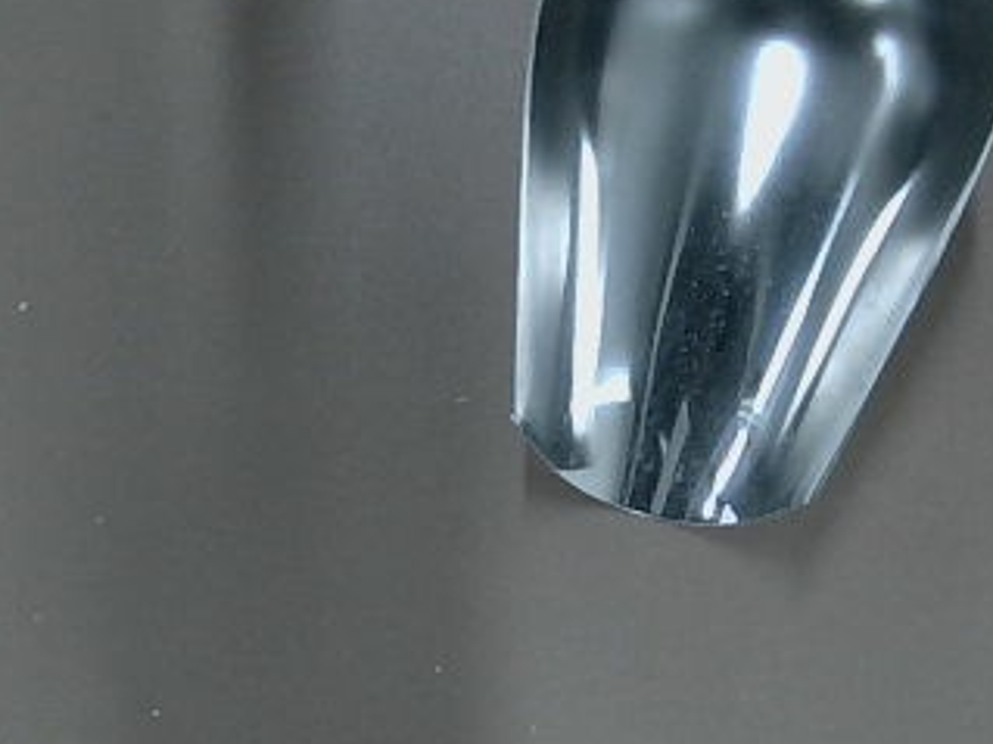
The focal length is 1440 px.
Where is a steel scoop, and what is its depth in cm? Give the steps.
Position in the image: (776, 23)
Edges: (527, 162), (972, 185)
Span in pixels = √((972 - 527)² + (185 - 162)²) = 446 px
True span ≈ 9.3 cm
Depth = focal length · true span / span in pixels = 1440 · 9.3 / 446 = 30.0 cm
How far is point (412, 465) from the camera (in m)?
0.341
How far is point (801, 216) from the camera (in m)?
0.307
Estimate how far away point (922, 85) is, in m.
0.298
